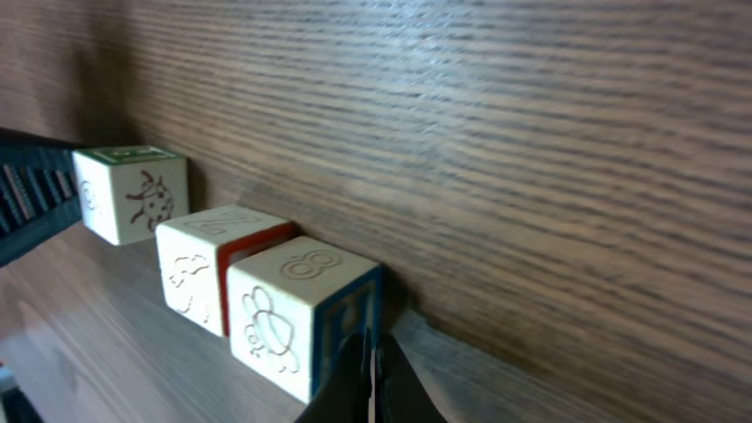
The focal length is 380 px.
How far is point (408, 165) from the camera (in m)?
0.096
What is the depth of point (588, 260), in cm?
7.8
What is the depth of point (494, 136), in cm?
8.3
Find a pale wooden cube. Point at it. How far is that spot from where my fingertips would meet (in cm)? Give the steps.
Where the fingertips would meet: at (371, 350), depth ≈ 9.5 cm
Pale wooden cube: at (303, 293), depth ≈ 8.9 cm
Forward = object depth - fingertip depth = 8.9 - 9.5 = -0.6 cm
Right of the fingertips ≈ -1.6 cm
Down from the fingertips ≈ -1.5 cm
Distance = sqrt(forward^2 + right^2 + down^2) = sqrt((-0.6)^2 + (-1.6)^2 + (-1.5)^2) = 2.3 cm
